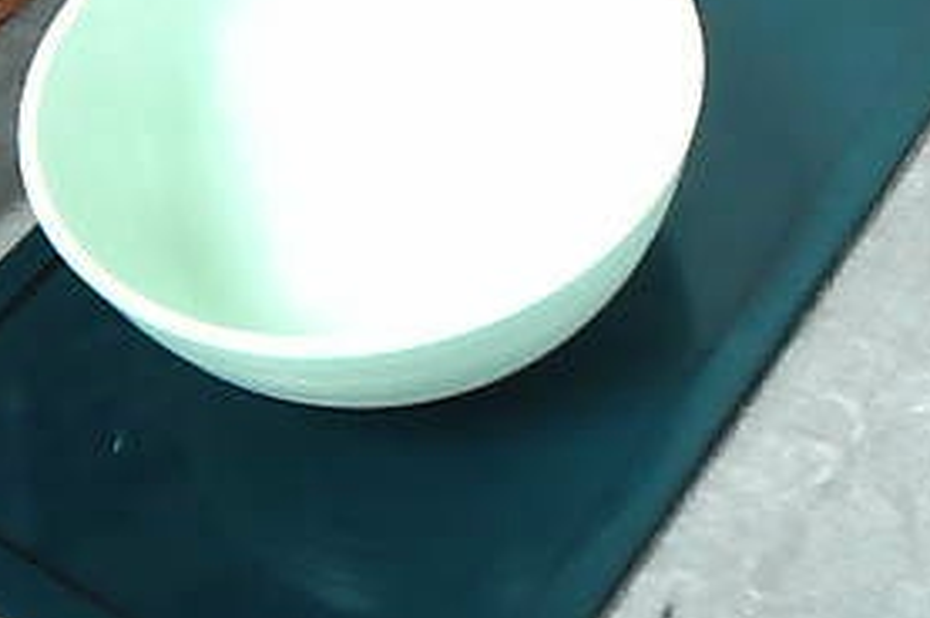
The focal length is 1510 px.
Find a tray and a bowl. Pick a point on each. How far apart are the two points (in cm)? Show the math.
Tray: at (250, 562), depth: about 31.0 cm
Bowl: at (354, 132), depth: about 35.1 cm
Difference in the image plane: about 9.5 cm
Depth difference = 35.1 - 31.0 = 4.1 cm
Distance = sqrt(difference in the image plane^2 + depth difference^2) = sqrt(9.5^2 + 4.1^2) = 10.3 cm
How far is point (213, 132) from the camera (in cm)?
33.8
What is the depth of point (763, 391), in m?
0.33
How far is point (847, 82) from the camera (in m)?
0.37
